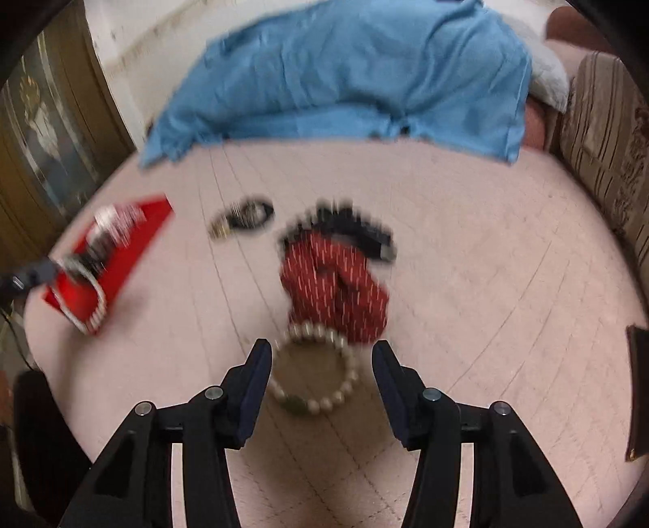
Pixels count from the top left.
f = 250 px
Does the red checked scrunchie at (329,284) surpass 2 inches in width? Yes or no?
Yes

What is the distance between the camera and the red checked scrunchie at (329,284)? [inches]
I'd estimate 7.1 inches.

